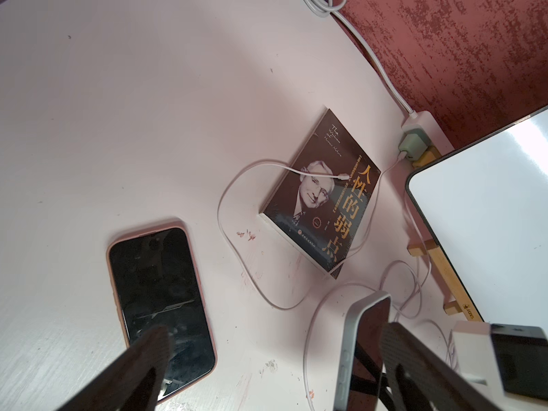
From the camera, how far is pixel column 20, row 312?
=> Somewhere near 18.8 cm.
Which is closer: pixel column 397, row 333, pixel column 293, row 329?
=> Pixel column 397, row 333 is the nearer one.
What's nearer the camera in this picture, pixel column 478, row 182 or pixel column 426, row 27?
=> The nearer one is pixel column 478, row 182.
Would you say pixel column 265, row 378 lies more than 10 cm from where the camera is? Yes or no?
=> Yes.
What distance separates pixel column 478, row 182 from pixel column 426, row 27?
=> Approximately 26.6 cm.
